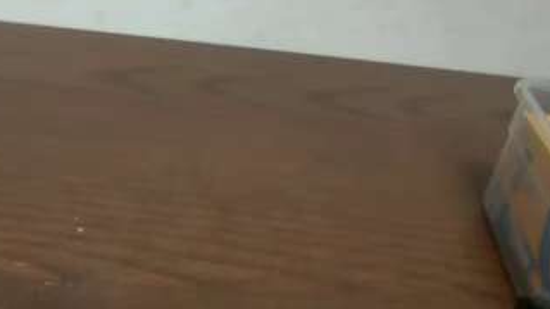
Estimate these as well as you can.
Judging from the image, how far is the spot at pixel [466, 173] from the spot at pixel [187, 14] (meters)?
0.317
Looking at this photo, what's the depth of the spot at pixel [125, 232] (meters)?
0.346
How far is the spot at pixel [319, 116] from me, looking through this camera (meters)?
0.517
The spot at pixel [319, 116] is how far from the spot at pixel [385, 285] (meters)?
0.201
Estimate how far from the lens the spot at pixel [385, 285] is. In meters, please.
0.355
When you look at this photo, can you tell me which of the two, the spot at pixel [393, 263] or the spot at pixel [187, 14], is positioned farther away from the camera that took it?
spot at pixel [187, 14]
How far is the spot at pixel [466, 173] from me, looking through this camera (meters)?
0.485
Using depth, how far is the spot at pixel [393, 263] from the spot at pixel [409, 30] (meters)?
0.338
